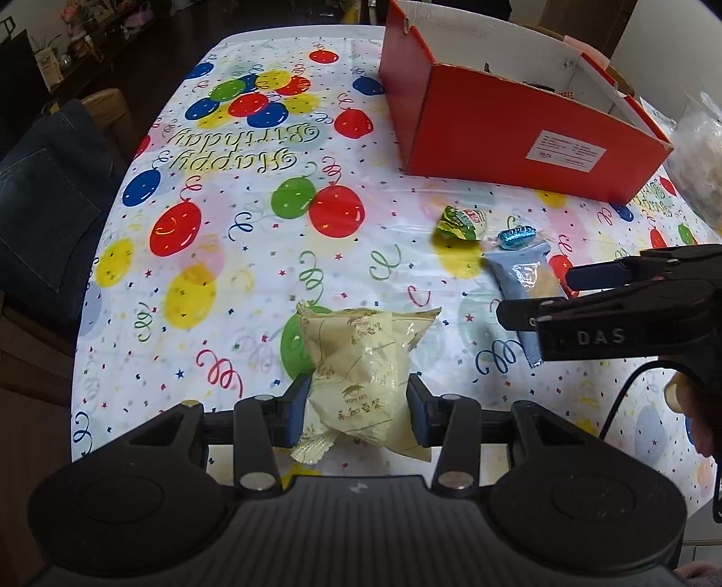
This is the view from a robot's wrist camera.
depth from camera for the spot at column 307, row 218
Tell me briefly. Somewhere near 24.2 centimetres.
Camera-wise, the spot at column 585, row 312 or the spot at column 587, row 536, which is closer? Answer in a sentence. Pretty sure it's the spot at column 587, row 536.
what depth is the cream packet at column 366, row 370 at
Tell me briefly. About 12.9 centimetres from the camera.
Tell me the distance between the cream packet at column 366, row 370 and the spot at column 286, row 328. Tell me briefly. Close to 9.0 centimetres.
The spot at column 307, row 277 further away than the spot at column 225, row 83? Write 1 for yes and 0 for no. 0
